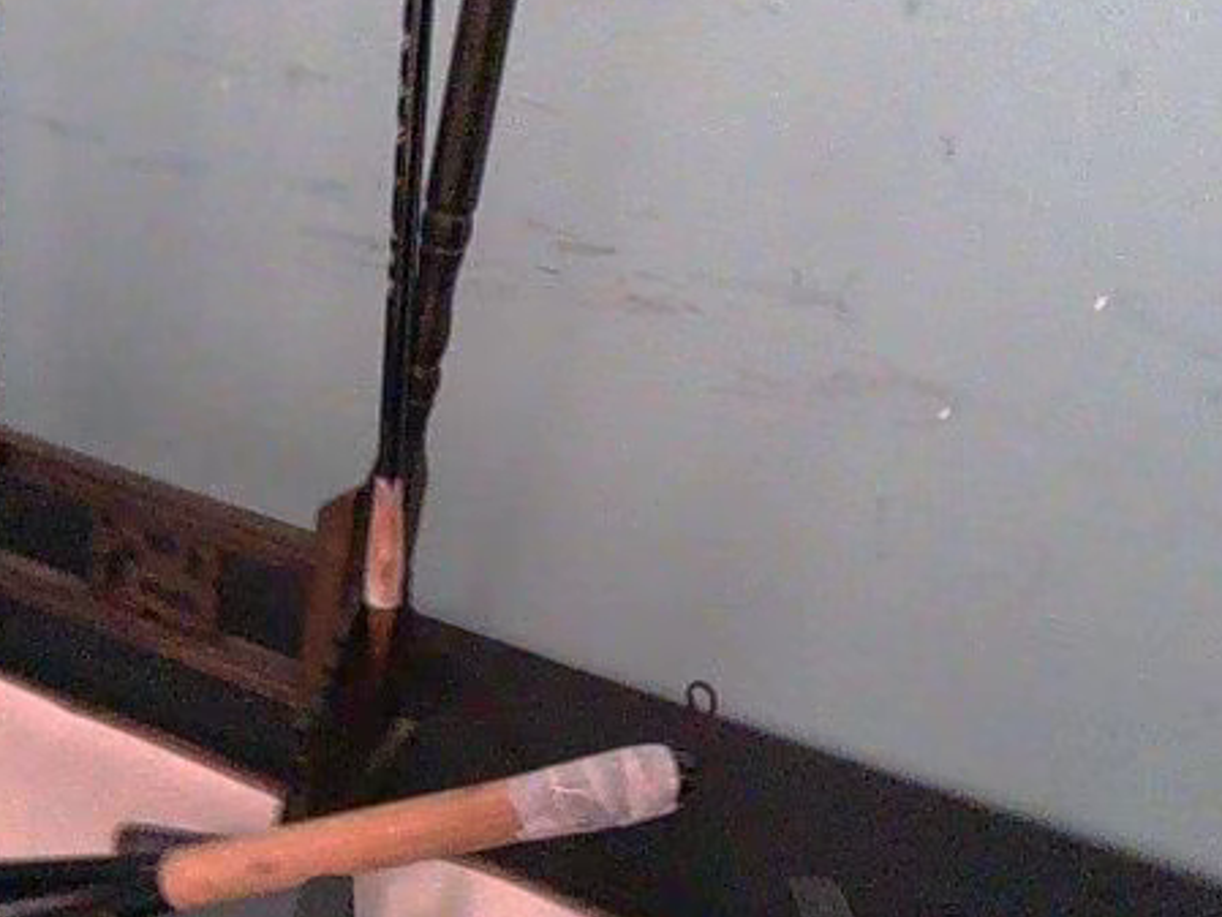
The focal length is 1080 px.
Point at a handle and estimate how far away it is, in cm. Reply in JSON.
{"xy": [621, 787], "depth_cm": 21.2}
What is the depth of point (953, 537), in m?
0.424
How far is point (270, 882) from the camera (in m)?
0.230
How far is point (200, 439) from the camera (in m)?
0.519
